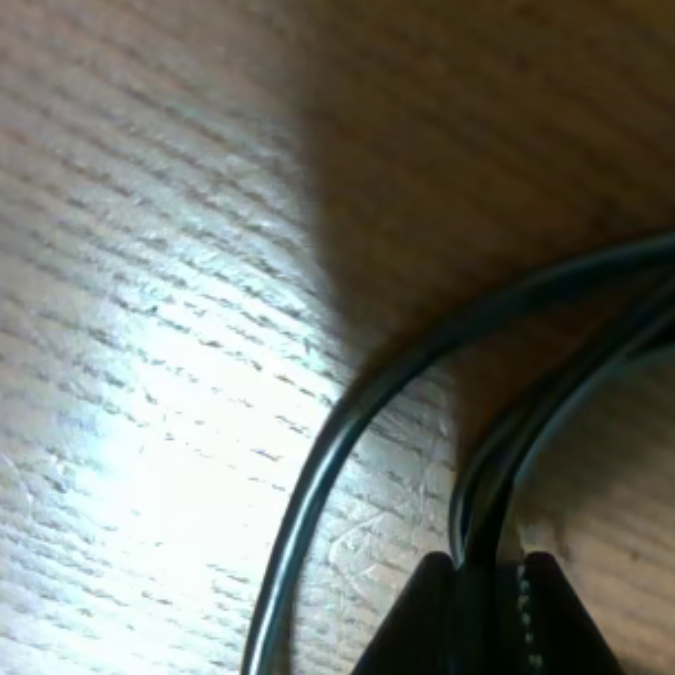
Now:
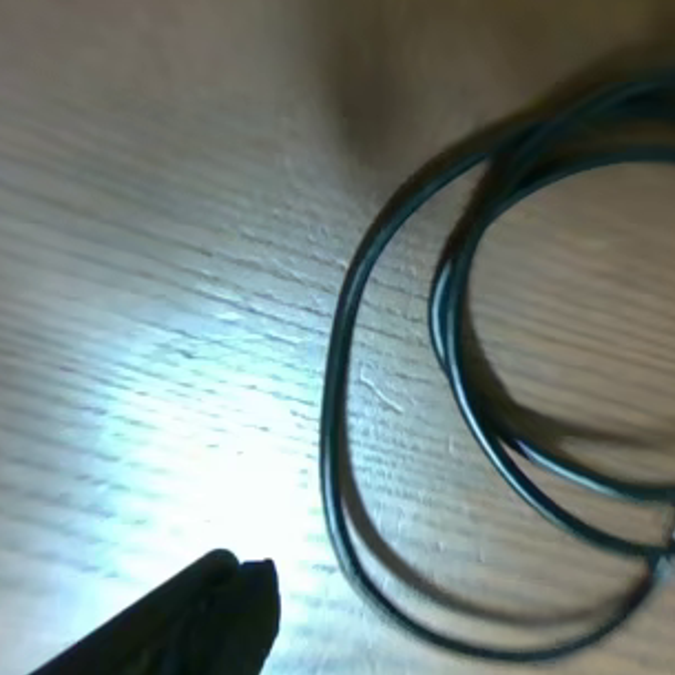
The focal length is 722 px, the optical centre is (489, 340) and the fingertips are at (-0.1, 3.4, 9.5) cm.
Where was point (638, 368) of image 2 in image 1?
out of view
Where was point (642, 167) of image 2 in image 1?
out of view
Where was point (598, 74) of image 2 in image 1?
out of view
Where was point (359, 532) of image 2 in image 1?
out of view
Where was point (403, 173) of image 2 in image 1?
[447, 261]
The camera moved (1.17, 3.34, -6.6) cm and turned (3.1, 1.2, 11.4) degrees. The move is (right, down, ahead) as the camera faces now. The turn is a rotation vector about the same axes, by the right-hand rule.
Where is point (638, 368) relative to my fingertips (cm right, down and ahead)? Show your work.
Same point in image 1: out of view, so can't triangulate
Depth by eye ~ 17.8 cm
Right of the camera = (x - centre x) * depth / focal length = (638 - 489) * 17.8 / 722 = 3.7 cm
Down from the camera = (y - centre y) * depth / focal length = (368 - 340) * 17.8 / 722 = 0.7 cm
Offset = (right, down, depth) - fingertips = (3.7, 0.7, 17.8) - (-0.1, 3.4, 9.5) = (3.8, -2.7, 8.3) cm
Between the fingers? no
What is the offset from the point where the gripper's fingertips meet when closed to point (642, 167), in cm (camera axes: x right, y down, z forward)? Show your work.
Same point in image 1: out of view, so can't triangulate
Depth by eye ~ 16.1 cm
Right of the camera = (x - centre x) * depth / focal length = (642 - 489) * 16.1 / 722 = 3.4 cm
Down from the camera = (y - centre y) * depth / focal length = (167 - 340) * 16.1 / 722 = -3.9 cm
Offset = (right, down, depth) - fingertips = (3.4, -3.9, 16.1) - (-0.1, 3.4, 9.5) = (3.5, -7.3, 6.6) cm
Between the fingers? no
